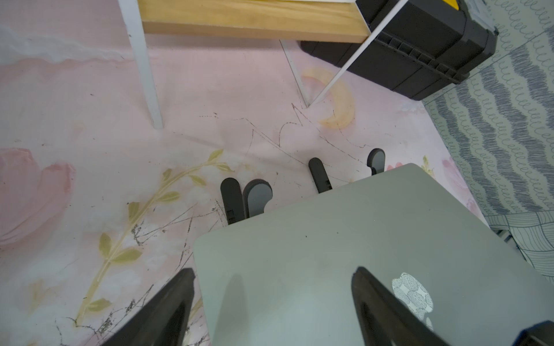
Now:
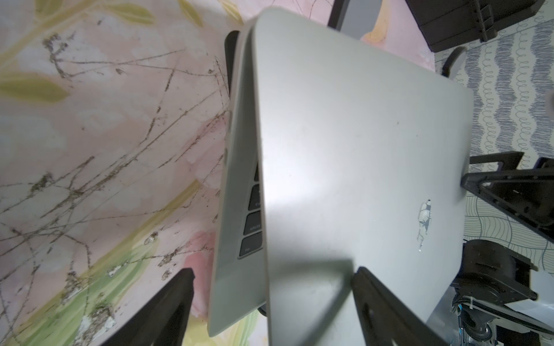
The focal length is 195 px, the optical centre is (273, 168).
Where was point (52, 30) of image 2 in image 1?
[135, 223]
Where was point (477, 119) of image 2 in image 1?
[495, 144]
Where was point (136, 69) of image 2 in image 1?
[172, 226]
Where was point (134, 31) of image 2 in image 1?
[170, 206]
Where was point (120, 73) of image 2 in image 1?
[164, 232]
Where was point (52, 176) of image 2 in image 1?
[134, 301]
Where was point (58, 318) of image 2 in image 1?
out of view
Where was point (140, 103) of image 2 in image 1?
[175, 244]
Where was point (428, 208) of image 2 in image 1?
hidden
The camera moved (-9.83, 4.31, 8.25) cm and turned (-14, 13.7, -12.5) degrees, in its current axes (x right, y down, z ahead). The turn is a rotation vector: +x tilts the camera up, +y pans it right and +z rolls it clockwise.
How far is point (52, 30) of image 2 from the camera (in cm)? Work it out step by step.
In image 1: (135, 223)
Lens distortion: small, but non-square pixels can throw off triangulation
Depth ≈ 11.7 cm
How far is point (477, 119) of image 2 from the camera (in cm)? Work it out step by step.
In image 1: (495, 144)
Lens distortion: small
Without the rotation = (495, 144) rotated by (14, -13.7, 12.5) degrees = (418, 140)
Shift in x = 418 - 477 = -59 px
Pixels from centre = 418 - 273 = 145 px
Depth = (focal length · move right - pixels from centre · move ahead) / shift = (195 · (-9.83) - 145 · 8.25) / (-59) = (-1916.85 - 1196.25) / (-59) = -3113.1 / (-59) = 52.8 cm
